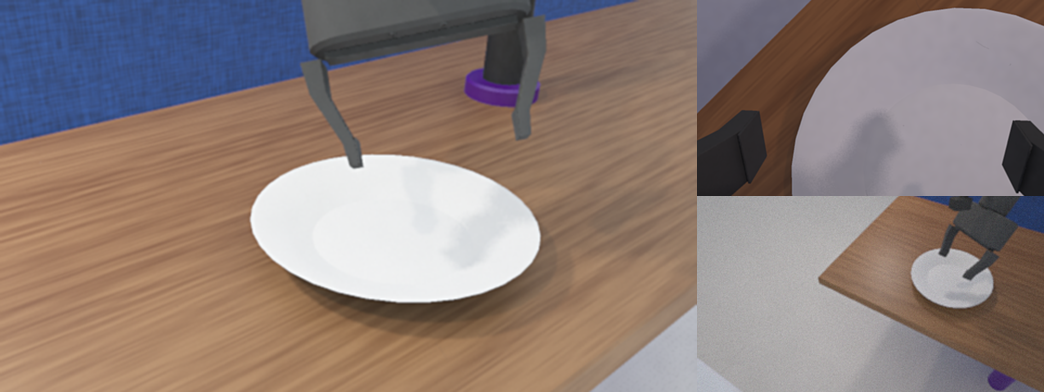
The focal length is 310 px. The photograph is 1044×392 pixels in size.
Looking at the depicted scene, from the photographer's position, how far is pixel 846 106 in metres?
0.23

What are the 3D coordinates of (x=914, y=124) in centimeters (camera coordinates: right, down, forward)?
(3.2, 1.9, 21.9)

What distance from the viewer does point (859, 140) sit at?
227mm

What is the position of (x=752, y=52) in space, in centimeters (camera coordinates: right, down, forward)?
(-30.3, -11.5, 82.0)

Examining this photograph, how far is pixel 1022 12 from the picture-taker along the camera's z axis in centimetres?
20.9

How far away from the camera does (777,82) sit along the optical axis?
0.26 m

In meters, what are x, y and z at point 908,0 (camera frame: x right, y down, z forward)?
(0.029, -0.074, 0.234)

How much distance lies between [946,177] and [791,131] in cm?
12.5

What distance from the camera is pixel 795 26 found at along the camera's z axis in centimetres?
26.0

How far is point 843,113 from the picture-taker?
8.87 inches

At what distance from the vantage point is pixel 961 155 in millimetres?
207

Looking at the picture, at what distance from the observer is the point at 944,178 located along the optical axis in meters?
0.21

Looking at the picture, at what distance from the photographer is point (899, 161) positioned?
0.720 feet
